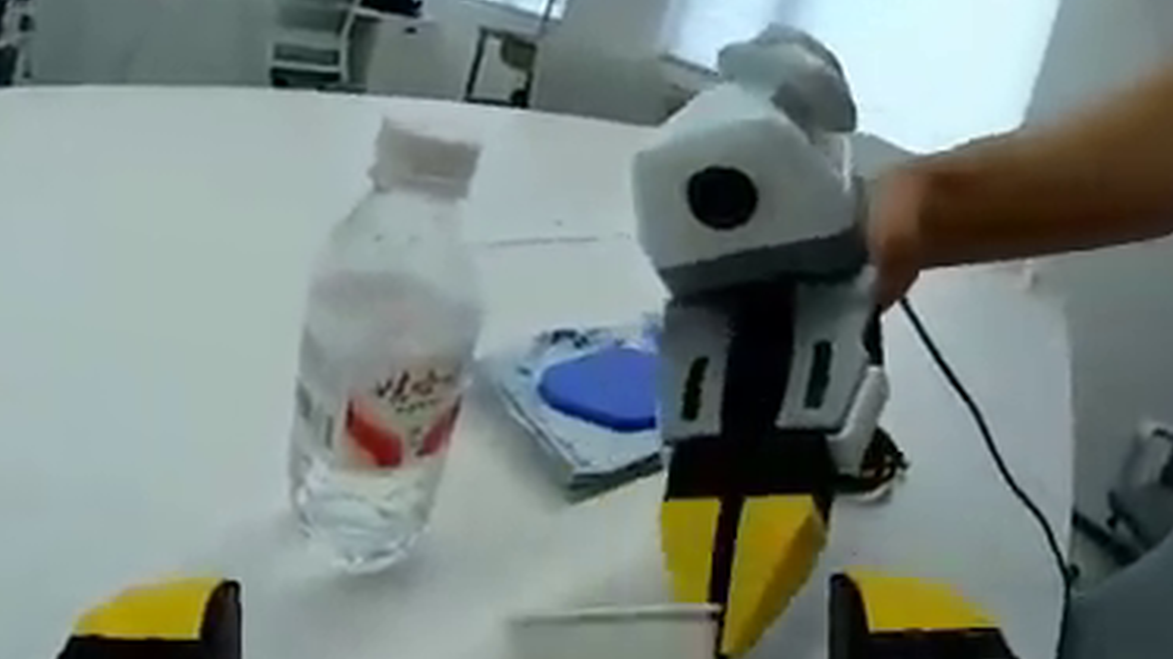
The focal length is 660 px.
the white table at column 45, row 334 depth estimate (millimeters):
305
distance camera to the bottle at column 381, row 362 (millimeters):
203
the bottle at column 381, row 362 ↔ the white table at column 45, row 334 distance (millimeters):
256
